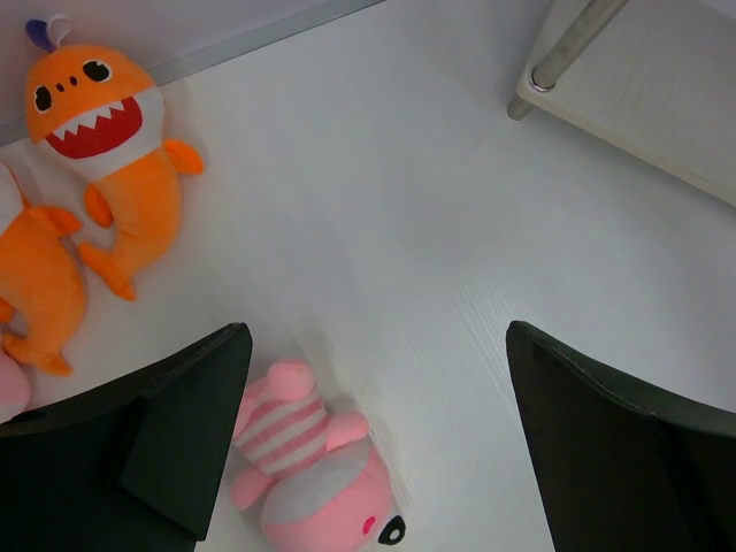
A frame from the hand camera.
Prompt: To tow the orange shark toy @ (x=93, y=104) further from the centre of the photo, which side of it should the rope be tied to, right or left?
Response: left

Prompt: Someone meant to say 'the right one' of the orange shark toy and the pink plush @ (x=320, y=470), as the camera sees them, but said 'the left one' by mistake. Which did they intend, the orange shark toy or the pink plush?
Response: the pink plush

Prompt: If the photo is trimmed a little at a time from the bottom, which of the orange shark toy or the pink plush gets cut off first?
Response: the pink plush

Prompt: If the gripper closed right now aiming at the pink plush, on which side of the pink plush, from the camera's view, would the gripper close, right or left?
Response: right

